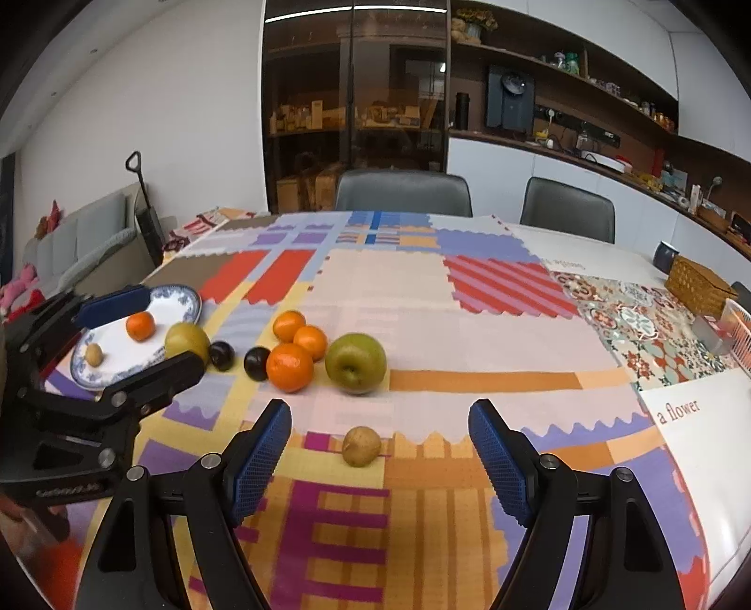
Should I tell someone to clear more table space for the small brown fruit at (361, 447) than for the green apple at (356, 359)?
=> no
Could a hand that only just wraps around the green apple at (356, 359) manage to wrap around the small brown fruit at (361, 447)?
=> yes
